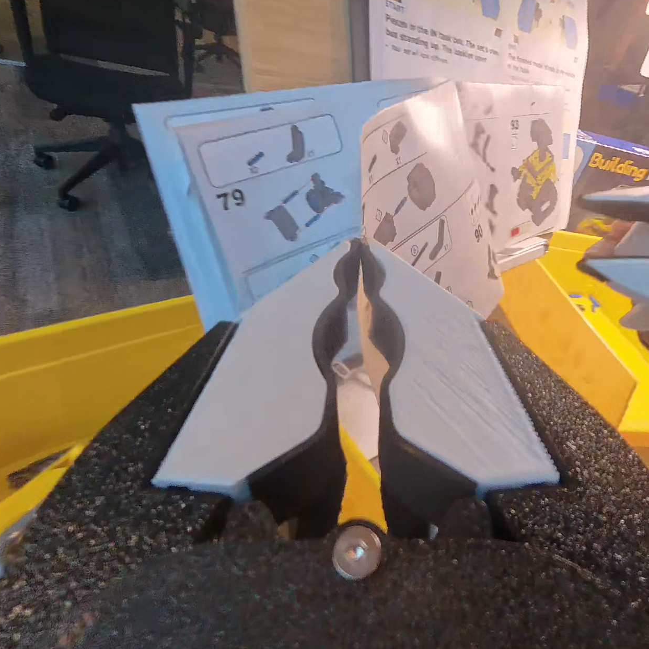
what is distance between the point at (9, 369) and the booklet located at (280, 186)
8.1 inches
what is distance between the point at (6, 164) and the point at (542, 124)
88.5 inches
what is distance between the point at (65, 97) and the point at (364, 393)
67.5 inches
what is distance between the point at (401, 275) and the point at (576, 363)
15.6 inches
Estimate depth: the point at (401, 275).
4.4 inches
